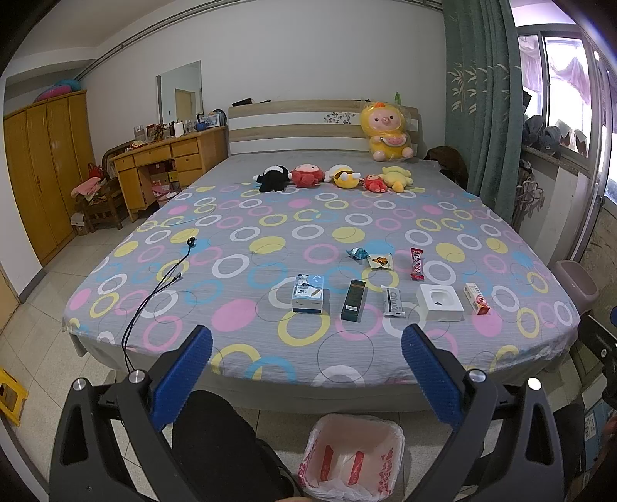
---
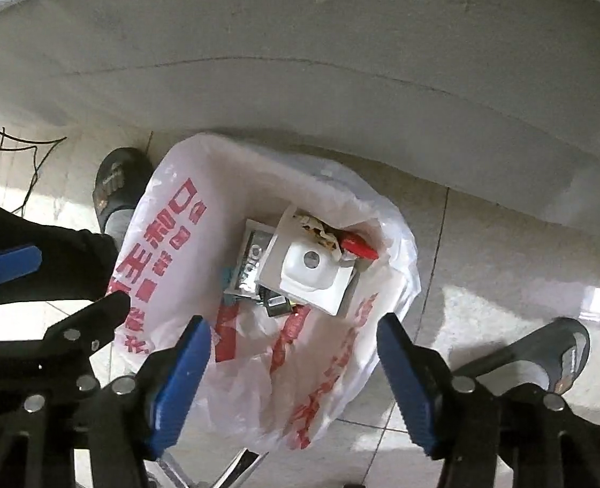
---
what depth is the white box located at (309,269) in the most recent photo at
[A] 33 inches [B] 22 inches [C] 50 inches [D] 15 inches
[D] 15 inches

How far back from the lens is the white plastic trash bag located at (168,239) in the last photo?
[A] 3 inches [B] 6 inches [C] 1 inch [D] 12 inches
[D] 12 inches

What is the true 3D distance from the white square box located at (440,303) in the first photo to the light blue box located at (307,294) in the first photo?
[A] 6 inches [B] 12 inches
[B] 12 inches

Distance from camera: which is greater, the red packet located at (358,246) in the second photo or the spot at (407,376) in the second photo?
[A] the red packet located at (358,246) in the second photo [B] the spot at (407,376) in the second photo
[A] the red packet located at (358,246) in the second photo

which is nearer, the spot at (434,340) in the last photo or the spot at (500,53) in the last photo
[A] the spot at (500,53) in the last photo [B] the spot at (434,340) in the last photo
[A] the spot at (500,53) in the last photo

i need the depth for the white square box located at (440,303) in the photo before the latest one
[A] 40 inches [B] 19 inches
[B] 19 inches

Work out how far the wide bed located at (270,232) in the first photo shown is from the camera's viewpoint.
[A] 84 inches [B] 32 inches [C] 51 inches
[B] 32 inches

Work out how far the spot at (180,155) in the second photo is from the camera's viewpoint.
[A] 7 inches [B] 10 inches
[B] 10 inches

